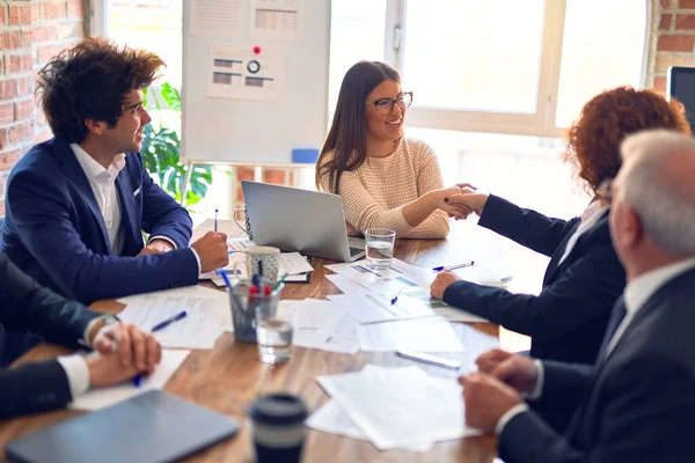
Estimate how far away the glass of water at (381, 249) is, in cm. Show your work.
Opposite edges: (379, 228), (379, 271)
Actual size across the view ~ 11.2 cm
Size in pixels = 271 - 228 = 43 px
Focal length ~ 810 px
Depth = focal length * actual size / size in pixels = 810 * 11.2 / 43 = 211.0 cm
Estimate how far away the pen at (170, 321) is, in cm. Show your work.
Opposite edges: (150, 331), (187, 312)
Actual size across the view ~ 8.3 cm
Size in pixels = sqrt((187 - 150)**2 + (331 - 312)**2) = 42 px
Depth = focal length * actual size / size in pixels = 810 * 8.3 / 42 = 160.1 cm
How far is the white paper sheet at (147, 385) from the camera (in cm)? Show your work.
Opposite edges: (77, 410), (187, 350)
Actual size across the view ~ 20.8 cm
Size in pixels = sqrt((187 - 77)**2 + (410 - 350)**2) = 125 px
Depth = focal length * actual size / size in pixels = 810 * 20.8 / 125 = 134.8 cm
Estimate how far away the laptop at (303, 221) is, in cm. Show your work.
Opposite edges: (245, 222), (363, 242)
Actual size across the view ~ 31.7 cm
Size in pixels = sqrt((363 - 245)**2 + (242 - 222)**2) = 120 px
Depth = focal length * actual size / size in pixels = 810 * 31.7 / 120 = 214.0 cm
